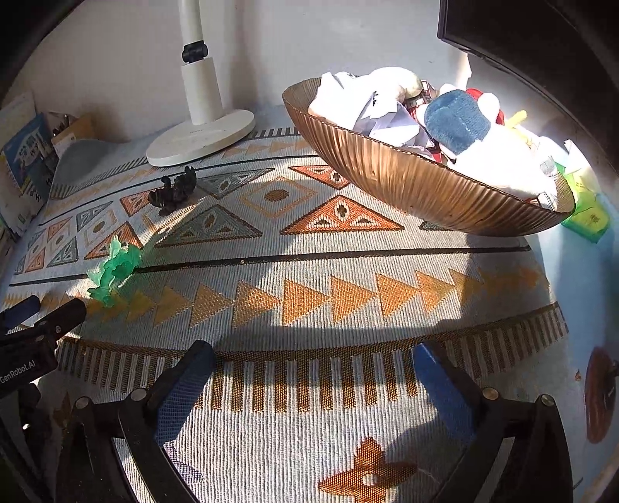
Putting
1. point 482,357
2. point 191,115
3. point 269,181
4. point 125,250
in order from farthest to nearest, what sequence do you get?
point 191,115 > point 269,181 > point 125,250 > point 482,357

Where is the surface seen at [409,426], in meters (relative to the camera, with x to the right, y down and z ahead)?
(0.046, 0.071, 0.088)

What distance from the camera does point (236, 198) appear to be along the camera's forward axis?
180mm

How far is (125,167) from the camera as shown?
9.69 inches

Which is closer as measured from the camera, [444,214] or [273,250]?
[444,214]

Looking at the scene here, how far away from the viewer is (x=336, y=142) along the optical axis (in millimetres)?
105

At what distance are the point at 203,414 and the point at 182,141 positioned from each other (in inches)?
11.53

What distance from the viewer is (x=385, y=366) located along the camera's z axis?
4.19 inches

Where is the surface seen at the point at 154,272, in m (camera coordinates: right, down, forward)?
(-0.109, -0.001, 0.139)

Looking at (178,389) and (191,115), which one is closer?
(178,389)

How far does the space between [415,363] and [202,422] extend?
108 millimetres

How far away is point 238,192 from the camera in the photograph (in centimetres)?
18.4

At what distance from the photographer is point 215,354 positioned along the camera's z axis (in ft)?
0.360

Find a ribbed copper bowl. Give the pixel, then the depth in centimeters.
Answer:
(417, 182), 9.2 centimeters

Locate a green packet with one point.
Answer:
(585,217)

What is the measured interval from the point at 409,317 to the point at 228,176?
0.192 metres

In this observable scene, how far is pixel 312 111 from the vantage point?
0.493 ft

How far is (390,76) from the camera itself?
0.442 ft

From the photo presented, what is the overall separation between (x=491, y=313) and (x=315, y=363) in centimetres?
11.4
